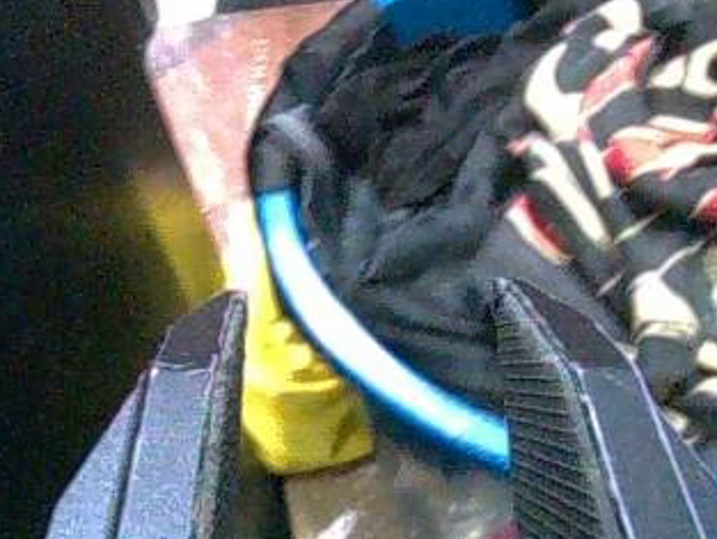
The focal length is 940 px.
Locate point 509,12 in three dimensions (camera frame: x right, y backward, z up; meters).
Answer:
(0.079, -0.501, 0.135)

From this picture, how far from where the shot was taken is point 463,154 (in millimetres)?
437

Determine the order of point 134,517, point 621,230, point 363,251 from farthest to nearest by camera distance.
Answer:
point 363,251, point 621,230, point 134,517

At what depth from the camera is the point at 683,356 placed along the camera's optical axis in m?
0.29

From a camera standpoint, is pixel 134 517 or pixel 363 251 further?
pixel 363 251

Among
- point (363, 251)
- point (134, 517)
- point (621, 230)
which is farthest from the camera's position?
point (363, 251)

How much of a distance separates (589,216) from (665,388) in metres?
0.08

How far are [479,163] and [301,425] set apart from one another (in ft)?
0.90

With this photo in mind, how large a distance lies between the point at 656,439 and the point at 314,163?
0.33 metres

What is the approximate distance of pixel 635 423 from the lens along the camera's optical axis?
85mm

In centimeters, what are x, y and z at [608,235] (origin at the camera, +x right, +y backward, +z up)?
(8.6, -34.0, 1.2)

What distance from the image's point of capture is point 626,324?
31.1 cm

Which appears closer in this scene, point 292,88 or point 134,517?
point 134,517

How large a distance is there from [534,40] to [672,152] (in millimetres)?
147

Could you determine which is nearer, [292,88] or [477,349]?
[477,349]

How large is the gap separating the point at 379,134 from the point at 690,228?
0.16 metres

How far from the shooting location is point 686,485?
80 millimetres

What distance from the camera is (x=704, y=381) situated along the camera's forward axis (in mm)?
299

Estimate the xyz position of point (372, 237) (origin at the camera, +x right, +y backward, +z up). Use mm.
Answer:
(6, -417, 14)

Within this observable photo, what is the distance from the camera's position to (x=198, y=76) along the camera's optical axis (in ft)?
3.89

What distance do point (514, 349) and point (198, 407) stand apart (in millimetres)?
40

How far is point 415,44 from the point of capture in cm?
48.8

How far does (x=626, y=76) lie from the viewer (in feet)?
1.23
